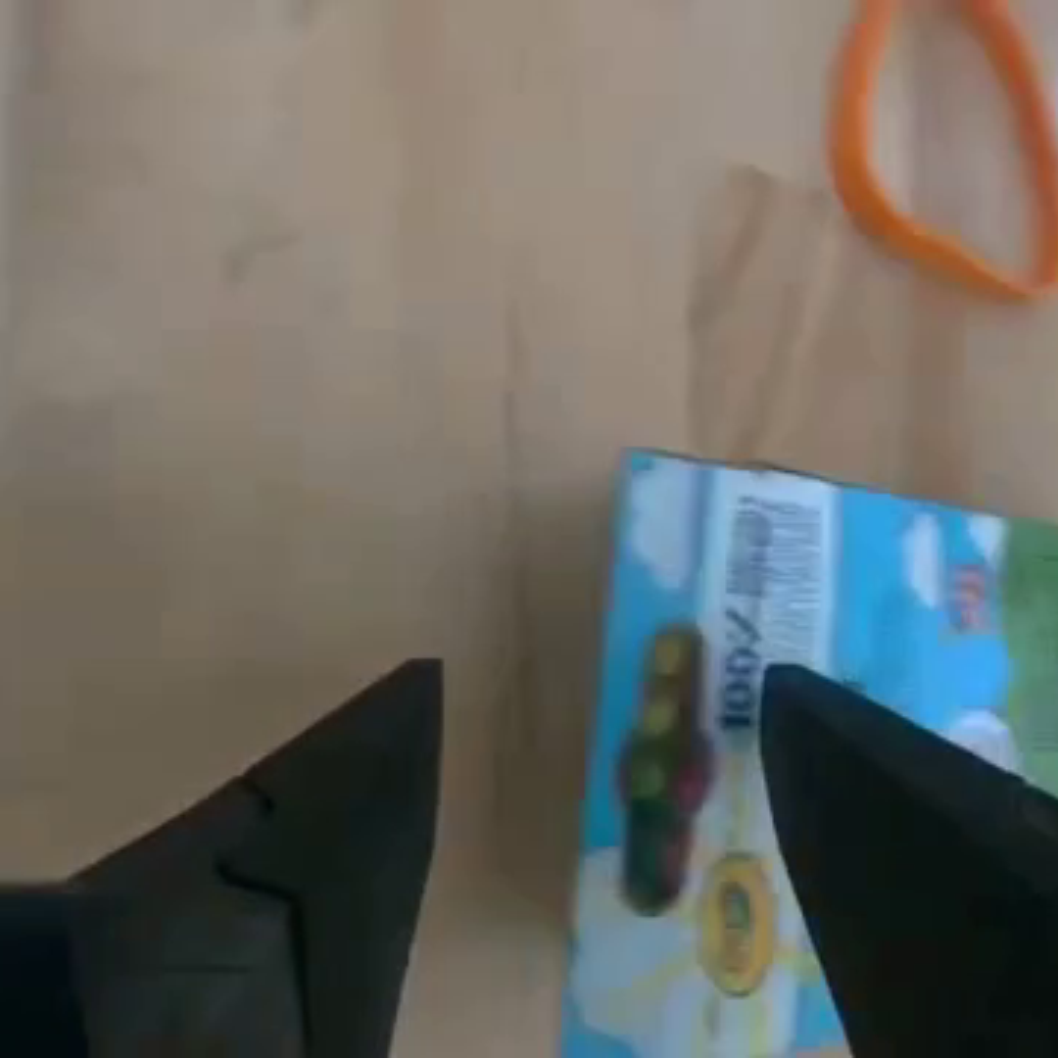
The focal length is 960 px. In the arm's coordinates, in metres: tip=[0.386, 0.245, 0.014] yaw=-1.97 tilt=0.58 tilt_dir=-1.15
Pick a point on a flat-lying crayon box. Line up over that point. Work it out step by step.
Flat-lying crayon box: pixel (868, 612)
Going straight down, the gripper lands at: (621, 698)
Offset right in the image ≈ 0.033 m
Offset up in the image ≈ 0.010 m
Image right, in the arm's axes = (cos(yaw), sin(yaw)) = (cos(-1.97), sin(-1.97)) = (-0.389, -0.921)
Image up, in the arm's axes = (-sin(yaw), cos(yaw)) = (0.921, -0.389)
Move = offset right × image right + offset up × image up = 0.033 × (-0.389, -0.921) + 0.010 × (0.921, -0.389) = (-0.004, -0.034) m
Target = tip + move = (0.386, 0.245) + (-0.004, -0.034) = (0.382, 0.211) m
Distance to move = √((-0.004)² + (-0.034)²) = 0.034 m
Lined up already (within 0.02 m)? 0.034 ≥ 0.02, so no
